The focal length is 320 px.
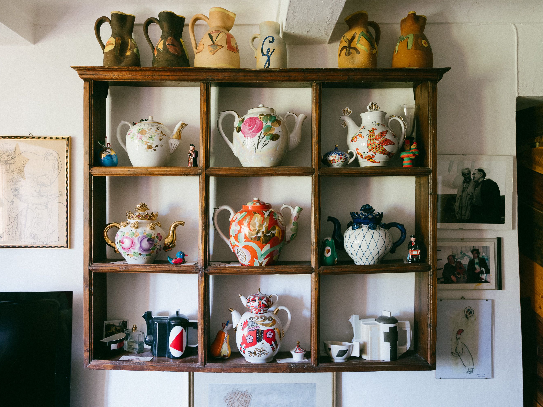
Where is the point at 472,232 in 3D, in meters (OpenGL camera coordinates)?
(0.98, -0.14, -1.59)

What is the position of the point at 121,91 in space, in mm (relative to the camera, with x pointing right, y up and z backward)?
(-731, 542, -1534)

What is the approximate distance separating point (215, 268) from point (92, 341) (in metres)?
0.63

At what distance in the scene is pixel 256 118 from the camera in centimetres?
135

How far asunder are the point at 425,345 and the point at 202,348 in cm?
97

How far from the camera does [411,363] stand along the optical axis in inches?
54.9

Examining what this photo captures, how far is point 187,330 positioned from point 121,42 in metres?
1.32

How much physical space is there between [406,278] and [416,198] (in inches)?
15.4

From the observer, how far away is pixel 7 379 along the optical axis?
4.39 ft

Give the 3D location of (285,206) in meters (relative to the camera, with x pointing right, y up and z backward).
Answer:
(0.06, -0.01, -1.46)

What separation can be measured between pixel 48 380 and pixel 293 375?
3.57ft

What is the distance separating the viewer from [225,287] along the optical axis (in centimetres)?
154

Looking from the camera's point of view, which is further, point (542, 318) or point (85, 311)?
point (542, 318)

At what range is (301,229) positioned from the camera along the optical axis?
5.08ft

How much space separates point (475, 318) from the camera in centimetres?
157

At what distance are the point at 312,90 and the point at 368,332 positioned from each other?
1088mm

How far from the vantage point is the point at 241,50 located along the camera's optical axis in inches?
61.5

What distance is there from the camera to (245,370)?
52.6 inches

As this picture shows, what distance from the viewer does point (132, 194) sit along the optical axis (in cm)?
153

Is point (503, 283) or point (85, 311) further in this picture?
point (503, 283)
